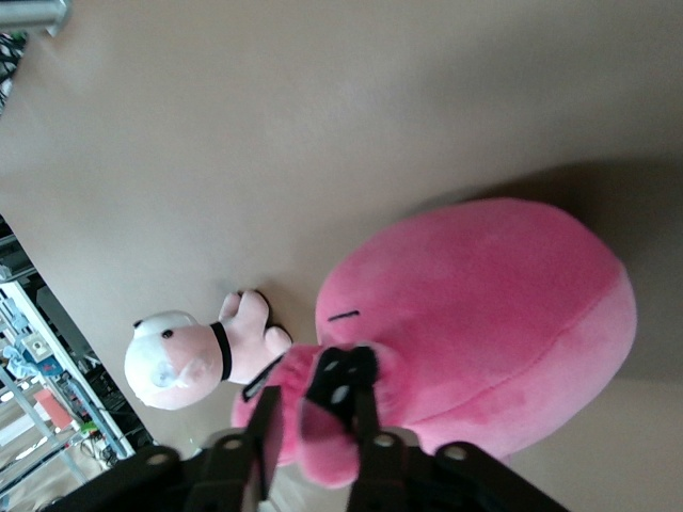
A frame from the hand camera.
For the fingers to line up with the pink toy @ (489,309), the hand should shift 7.5 cm to the right.
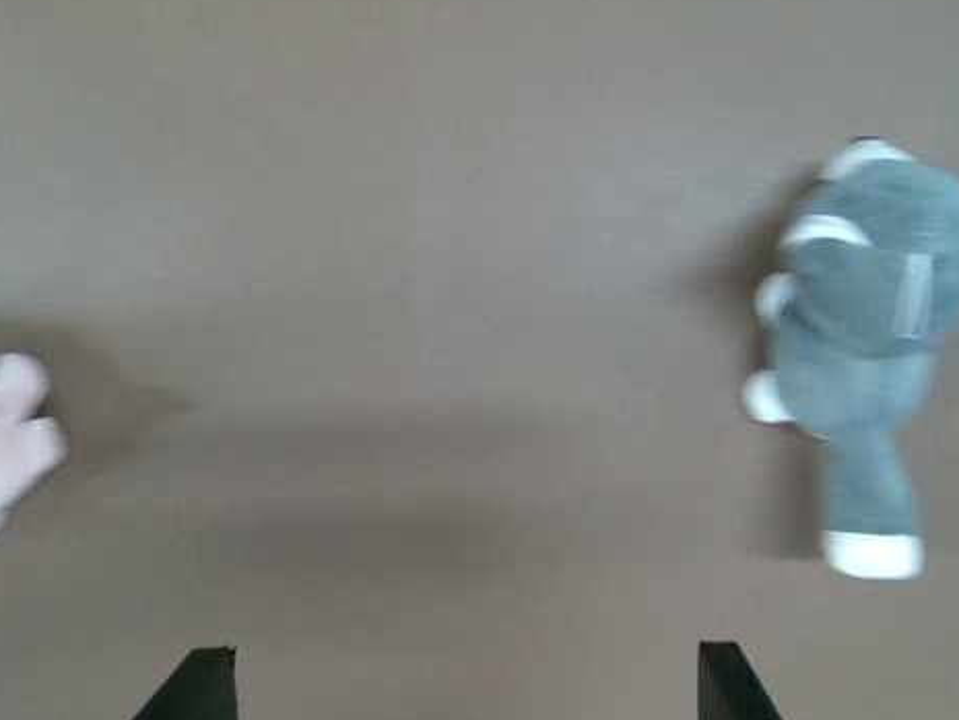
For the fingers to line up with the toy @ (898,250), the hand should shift 22.1 cm to the right.
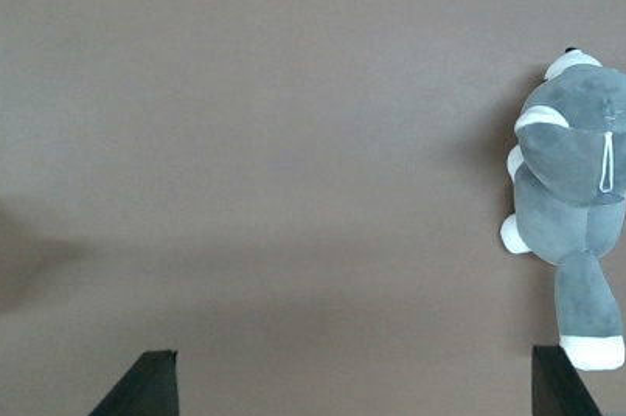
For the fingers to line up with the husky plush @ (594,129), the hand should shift 16.6 cm to the right.
